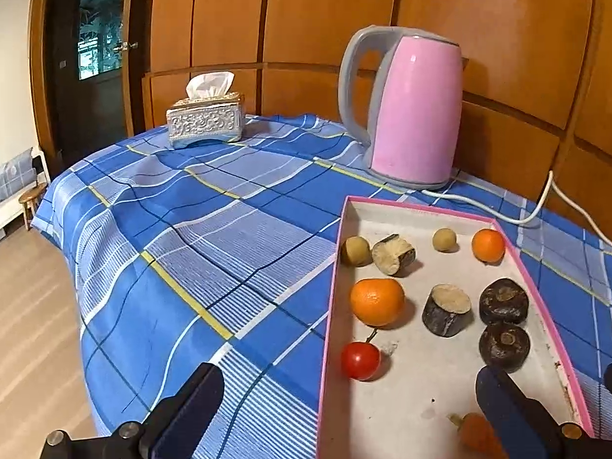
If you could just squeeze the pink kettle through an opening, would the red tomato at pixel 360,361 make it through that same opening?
yes
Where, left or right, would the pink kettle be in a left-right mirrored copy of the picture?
left
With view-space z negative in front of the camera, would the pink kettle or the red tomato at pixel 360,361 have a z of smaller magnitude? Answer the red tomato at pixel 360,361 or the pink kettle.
the red tomato
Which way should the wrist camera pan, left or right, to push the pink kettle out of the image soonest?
left
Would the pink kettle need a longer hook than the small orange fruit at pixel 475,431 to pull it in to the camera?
yes
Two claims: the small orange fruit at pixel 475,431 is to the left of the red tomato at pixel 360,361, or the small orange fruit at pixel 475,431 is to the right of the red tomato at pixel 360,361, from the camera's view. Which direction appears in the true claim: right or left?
right
